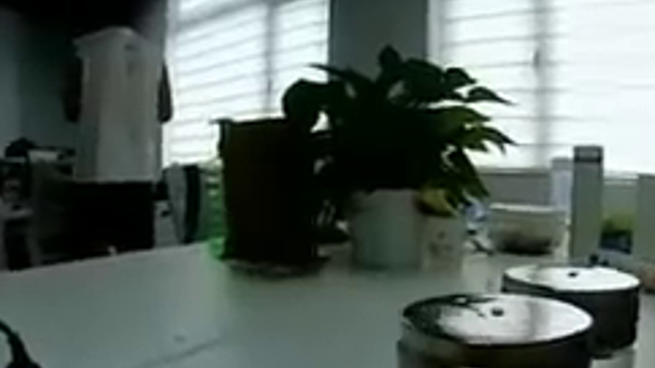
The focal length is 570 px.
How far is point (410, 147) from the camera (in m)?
0.903
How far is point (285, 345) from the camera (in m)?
0.534
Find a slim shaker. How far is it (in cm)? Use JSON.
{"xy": [607, 293], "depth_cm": 19.0}
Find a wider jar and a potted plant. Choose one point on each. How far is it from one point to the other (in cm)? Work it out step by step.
Wider jar: at (493, 366), depth ≈ 13.4 cm
Potted plant: at (396, 131), depth ≈ 89.8 cm
Gap in the image plane ≈ 24.2 cm
Depth gap = 89.8 − 13.4 = 76.4 cm
Total distance = √(gap in the image plane² + depth gap²) = √(24.2² + 76.4²) = 80.1 cm
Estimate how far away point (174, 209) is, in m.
1.712
